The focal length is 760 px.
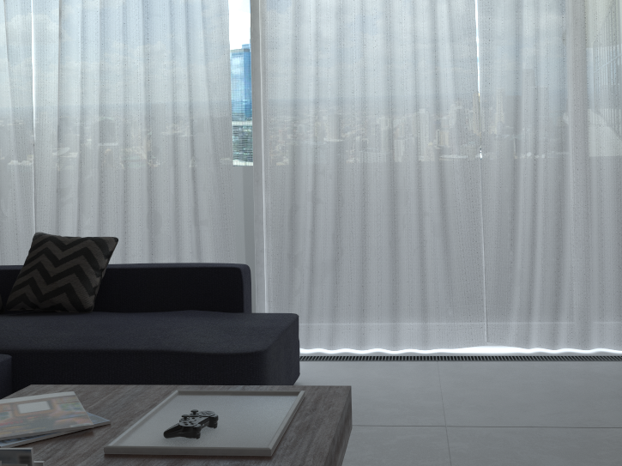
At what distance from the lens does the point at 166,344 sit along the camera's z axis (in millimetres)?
2623

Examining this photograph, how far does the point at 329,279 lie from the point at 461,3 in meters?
1.57

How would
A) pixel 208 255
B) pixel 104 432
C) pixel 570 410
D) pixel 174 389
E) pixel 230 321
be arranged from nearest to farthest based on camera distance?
pixel 104 432, pixel 174 389, pixel 570 410, pixel 230 321, pixel 208 255

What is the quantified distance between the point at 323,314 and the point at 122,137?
1441mm

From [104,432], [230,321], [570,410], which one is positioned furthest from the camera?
[230,321]

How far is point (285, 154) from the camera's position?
3.97 m

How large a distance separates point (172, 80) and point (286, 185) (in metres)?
0.84

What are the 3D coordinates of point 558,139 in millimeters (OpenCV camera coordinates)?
(1235, -466, 3717)

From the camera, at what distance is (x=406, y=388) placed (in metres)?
3.17

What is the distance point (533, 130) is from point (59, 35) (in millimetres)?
2549

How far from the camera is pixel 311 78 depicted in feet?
12.9

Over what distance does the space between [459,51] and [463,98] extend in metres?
0.24

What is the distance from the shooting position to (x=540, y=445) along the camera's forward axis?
239 centimetres

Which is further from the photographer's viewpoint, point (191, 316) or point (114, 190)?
point (114, 190)

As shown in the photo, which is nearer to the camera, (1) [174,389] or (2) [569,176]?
(1) [174,389]

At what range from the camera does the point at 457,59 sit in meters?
3.79

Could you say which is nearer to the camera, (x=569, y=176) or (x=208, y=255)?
(x=569, y=176)

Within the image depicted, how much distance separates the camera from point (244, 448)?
1353 millimetres

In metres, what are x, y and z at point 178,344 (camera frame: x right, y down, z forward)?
(-0.45, 0.38, 2.63)

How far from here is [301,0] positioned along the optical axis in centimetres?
384

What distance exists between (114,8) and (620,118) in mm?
2712

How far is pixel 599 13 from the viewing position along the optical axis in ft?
12.2

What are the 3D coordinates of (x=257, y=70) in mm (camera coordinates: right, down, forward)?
(-287, -877, 4064)
